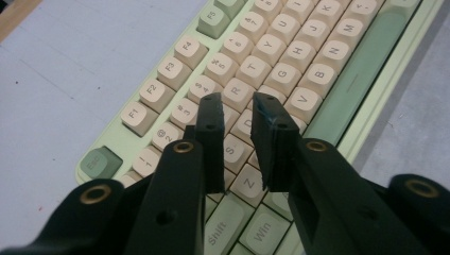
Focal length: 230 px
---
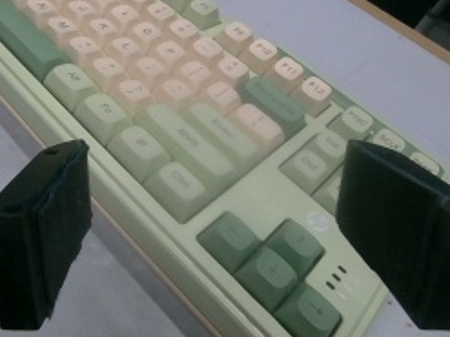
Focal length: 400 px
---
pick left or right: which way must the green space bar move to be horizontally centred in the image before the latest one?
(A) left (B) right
(A) left
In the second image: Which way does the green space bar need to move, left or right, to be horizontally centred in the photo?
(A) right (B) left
(A) right
